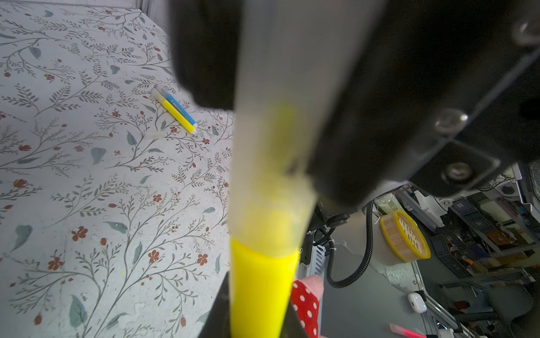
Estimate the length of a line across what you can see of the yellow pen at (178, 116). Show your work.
Physical span ≈ 13.1 cm
Endpoints: (152, 90), (195, 133)
Apparent span = sqrt((195 - 152)^2 + (133 - 90)^2) = 61 px
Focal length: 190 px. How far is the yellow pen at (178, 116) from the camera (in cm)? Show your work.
Distance from the camera = focal length * physical span / apparent span = 190 * 13.1 / 61 = 40.8 cm
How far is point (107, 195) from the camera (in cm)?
27.4
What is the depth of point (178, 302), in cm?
25.6
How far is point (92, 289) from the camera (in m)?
0.219
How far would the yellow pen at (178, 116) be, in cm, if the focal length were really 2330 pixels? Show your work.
Distance from the camera = focal length * physical span / apparent span = 2330 * 13.1 / 61 = 500.4 cm
